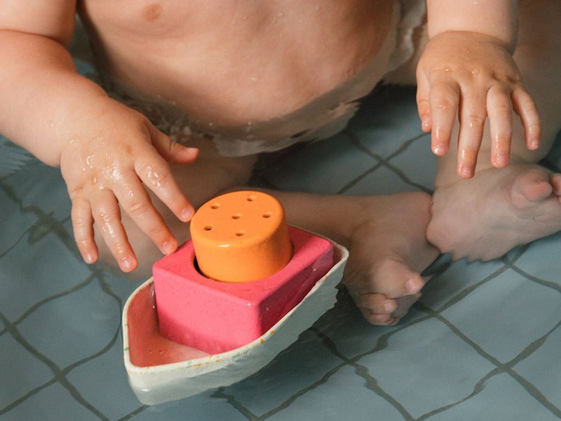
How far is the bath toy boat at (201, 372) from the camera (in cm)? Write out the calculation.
Edges: (122, 344), (334, 305)
Real size: about 15.3 cm
Size in the image = sqrt((334 - 122)^2 + (344 - 305)^2) = 216 px
Focal length: about 2000 px
Depth = focal length * real size / size in the image = 2000 * 15.3 / 216 = 141.7 cm
